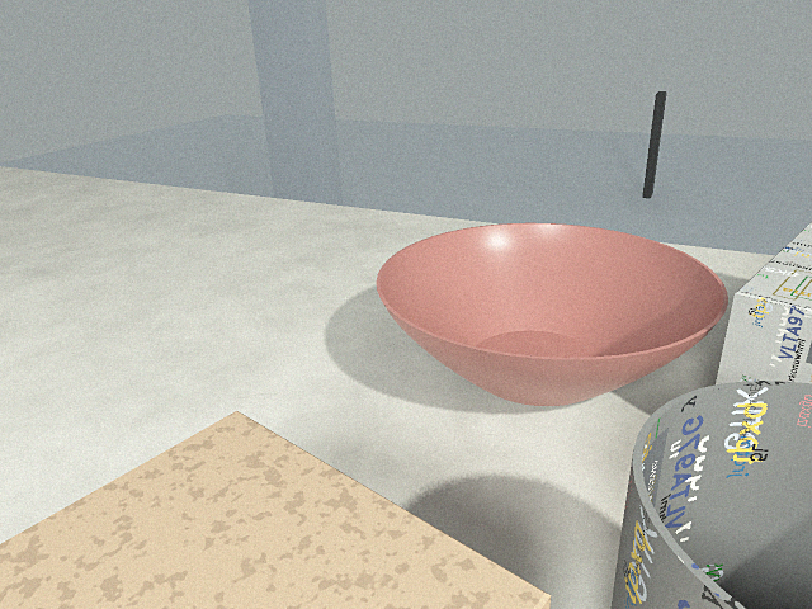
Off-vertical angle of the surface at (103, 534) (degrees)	90
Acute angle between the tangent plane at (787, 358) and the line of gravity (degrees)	0
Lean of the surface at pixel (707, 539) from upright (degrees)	1
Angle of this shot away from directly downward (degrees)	65
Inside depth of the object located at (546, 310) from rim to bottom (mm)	54
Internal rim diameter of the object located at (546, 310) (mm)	173
